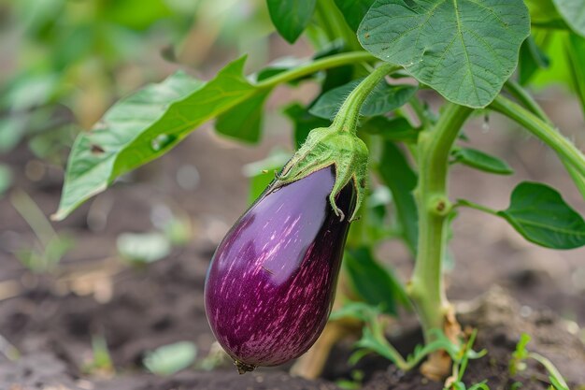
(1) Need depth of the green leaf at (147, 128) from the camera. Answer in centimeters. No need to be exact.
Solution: 78 centimeters
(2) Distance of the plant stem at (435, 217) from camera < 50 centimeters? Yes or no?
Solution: no
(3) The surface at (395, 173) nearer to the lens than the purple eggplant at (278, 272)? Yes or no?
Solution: no
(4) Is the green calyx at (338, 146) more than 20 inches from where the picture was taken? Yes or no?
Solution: yes
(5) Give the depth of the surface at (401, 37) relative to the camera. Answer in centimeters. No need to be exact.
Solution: 67 centimeters
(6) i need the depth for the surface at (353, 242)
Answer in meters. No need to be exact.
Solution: 0.95 meters
